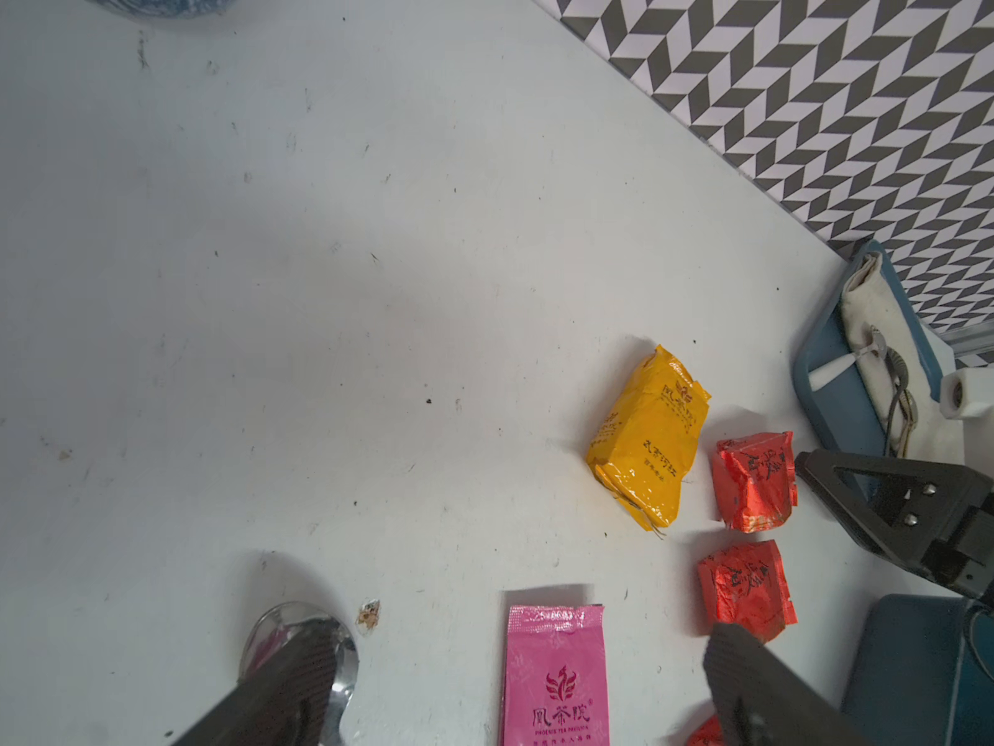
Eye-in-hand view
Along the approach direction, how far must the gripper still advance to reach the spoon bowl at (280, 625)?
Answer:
Roughly 1.5 inches.
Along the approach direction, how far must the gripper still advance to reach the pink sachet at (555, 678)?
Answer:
Roughly 2.4 inches.
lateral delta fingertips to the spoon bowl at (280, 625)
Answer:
Best guess: 2.9 inches to the left.
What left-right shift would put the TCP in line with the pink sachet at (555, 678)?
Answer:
Close to 1.5 inches to the right.
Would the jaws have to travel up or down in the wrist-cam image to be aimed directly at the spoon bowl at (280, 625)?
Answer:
Direction: down.
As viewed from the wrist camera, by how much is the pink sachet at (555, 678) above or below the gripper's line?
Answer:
Just 5.0 inches down.
